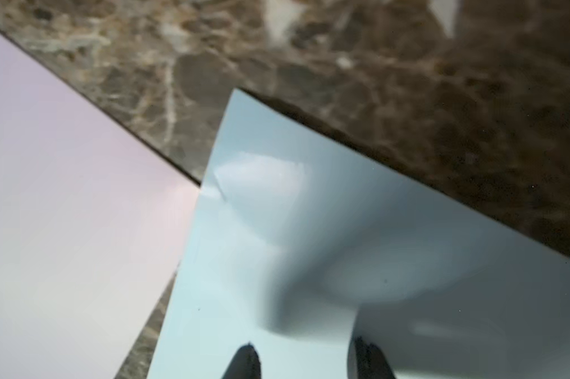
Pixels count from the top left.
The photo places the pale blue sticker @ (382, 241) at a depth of 8.6 centimetres.
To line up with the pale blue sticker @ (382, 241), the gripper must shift right.
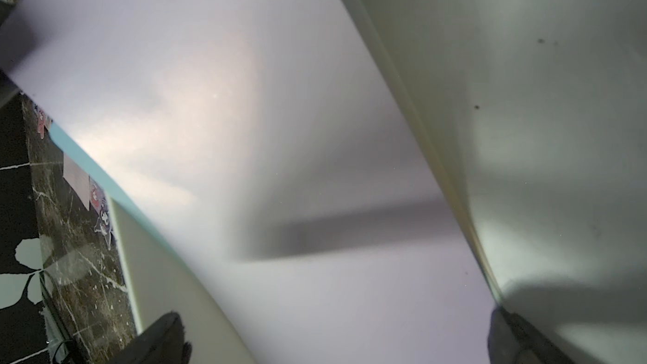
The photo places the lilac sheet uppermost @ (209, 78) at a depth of 8.6 centimetres.
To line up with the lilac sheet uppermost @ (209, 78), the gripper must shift left.
